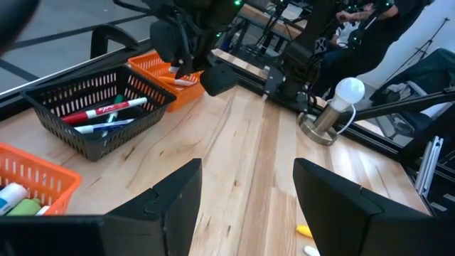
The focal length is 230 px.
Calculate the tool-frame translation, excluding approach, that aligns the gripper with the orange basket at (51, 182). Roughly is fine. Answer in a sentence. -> Aligning the claw with the orange basket at (51, 182) in the end effector's frame takes 17cm to the left and 6cm down.
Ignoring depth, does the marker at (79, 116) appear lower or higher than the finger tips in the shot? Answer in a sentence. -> The marker at (79, 116) is higher in the shot.
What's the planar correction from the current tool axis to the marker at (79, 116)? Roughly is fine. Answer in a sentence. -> To center the marker at (79, 116) on the tool axis, the gripper moves 21cm to the left and 3cm down.
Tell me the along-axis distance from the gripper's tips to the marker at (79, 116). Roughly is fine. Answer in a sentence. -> The approach-axis offset between the TCP and the marker at (79, 116) is 20cm.
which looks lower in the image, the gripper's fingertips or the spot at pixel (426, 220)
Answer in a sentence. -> The spot at pixel (426, 220) is lower in the image.
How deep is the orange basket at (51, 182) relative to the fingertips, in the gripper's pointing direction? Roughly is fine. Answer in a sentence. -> The approach depth from the fingertips to the orange basket at (51, 182) is about 8cm.
